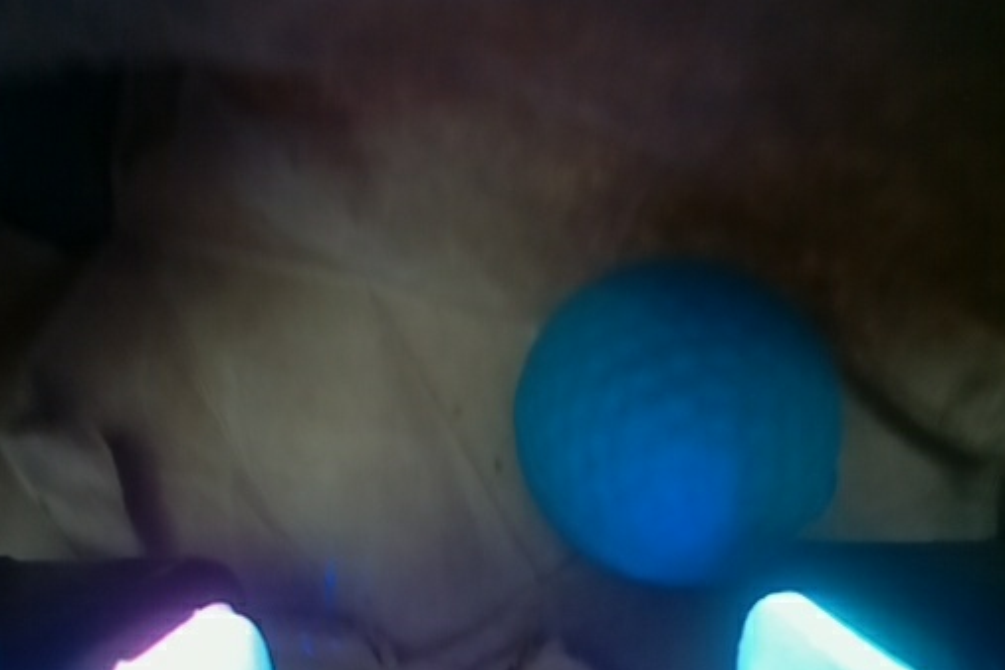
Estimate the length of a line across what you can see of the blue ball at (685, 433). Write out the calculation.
Real size: about 3.8 cm
Edge pixels: (601, 280), (746, 544)
Size in pixels = sqrt((746 - 601)^2 + (544 - 280)^2) = 301 px
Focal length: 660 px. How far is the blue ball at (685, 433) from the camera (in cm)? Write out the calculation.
Depth = focal length * real size / size in pixels = 660 * 3.8 / 301 = 8.3 cm
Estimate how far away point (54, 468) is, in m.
0.094
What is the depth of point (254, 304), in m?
0.105
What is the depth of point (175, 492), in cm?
9.7
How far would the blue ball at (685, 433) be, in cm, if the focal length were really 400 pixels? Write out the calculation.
Depth = focal length * real size / size in pixels = 400 * 3.8 / 301 = 5.0 cm
